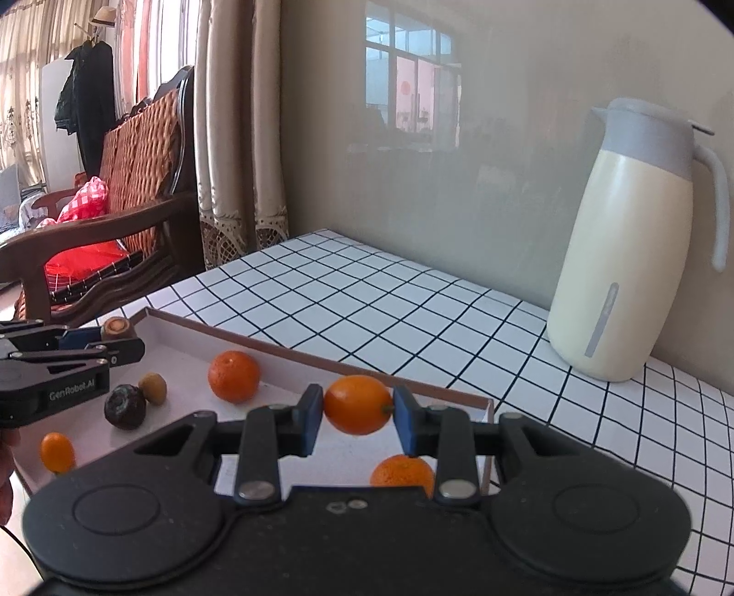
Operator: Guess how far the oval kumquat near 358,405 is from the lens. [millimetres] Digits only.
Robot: 129
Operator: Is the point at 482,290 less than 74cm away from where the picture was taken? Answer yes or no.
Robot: Yes
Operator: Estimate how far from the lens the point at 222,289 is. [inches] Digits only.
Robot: 17.1
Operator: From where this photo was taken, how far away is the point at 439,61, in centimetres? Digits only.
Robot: 37.1
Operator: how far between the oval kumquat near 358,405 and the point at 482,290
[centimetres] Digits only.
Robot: 36.4
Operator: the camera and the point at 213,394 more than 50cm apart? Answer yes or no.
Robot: No
